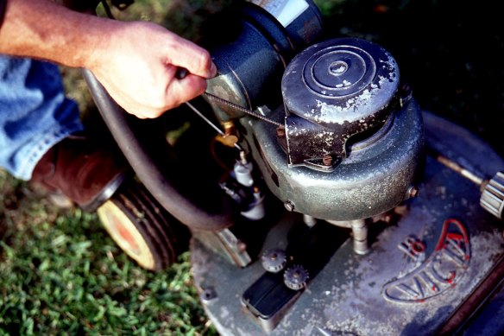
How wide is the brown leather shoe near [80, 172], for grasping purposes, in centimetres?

10.6

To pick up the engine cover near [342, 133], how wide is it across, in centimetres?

22.2

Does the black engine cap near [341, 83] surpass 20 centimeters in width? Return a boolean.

False

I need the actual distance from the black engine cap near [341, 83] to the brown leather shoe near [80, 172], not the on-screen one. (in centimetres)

51.0

